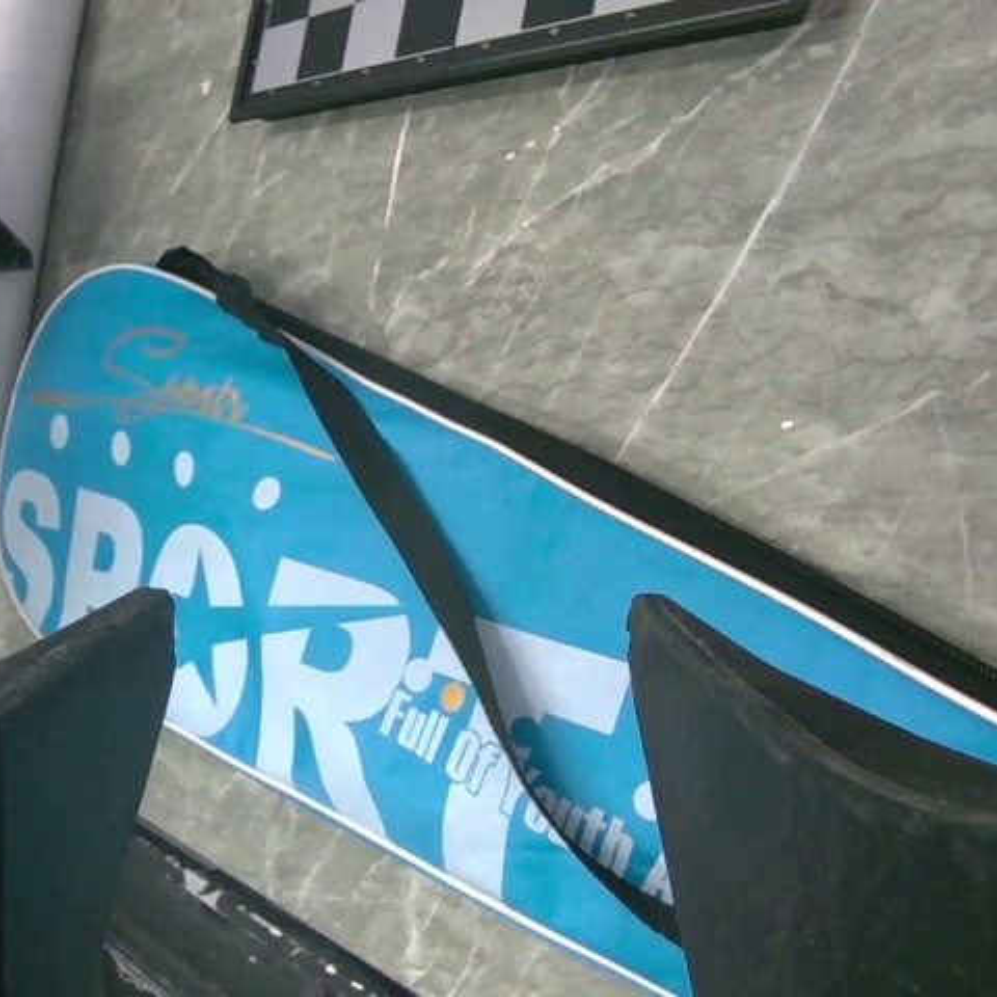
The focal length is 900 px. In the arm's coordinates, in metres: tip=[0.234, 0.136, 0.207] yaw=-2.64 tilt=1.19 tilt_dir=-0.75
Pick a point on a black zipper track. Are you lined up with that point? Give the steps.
Black zipper track: at (582, 468)
Where the gripper would land if lowered straight down: (789, 645)
Error right in the picture ≈ -0.064 m
Error up in the picture ≈ 0.066 m
Picture right, in the arm's axes = (cos(yaw), sin(yaw)) = (cos(-2.64), sin(-2.64)) = (-0.877, -0.481)
Picture up, in the arm's axes = (-sin(yaw), cos(yaw)) = (0.481, -0.877)
Move = error right × picture right + error up × picture up = -0.064 × (-0.877, -0.481) + 0.066 × (0.481, -0.877) = (0.088, -0.027) m
Goal = tip + move = (0.234, 0.136) + (0.088, -0.027) = (0.322, 0.109) m
Distance to move = √(0.088² + (-0.027)²) = 0.092 m
Lined up (within 0.02 m)? 0.092 ≥ 0.02, so no
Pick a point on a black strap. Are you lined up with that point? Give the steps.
Black strap: at (362, 451)
Where the gripper would land if lowered straight down: (789, 645)
Error right in the picture ≈ -0.161 m
Error up in the picture ≈ 0.085 m
Picture right, in the arm's axes = (cos(yaw), sin(yaw)) = (cos(-2.64), sin(-2.64)) = (-0.877, -0.481)
Picture up, in the arm's axes = (-sin(yaw), cos(yaw)) = (0.481, -0.877)
Move = error right × picture right + error up × picture up = -0.161 × (-0.877, -0.481) + 0.085 × (0.481, -0.877) = (0.182, 0.003) m
Goal = tip + move = (0.234, 0.136) + (0.182, 0.003) = (0.416, 0.139) m
Distance to move = √(0.182² + 0.003²) = 0.182 m
Lined up (within 0.02 m)? 0.182 ≥ 0.02, so no
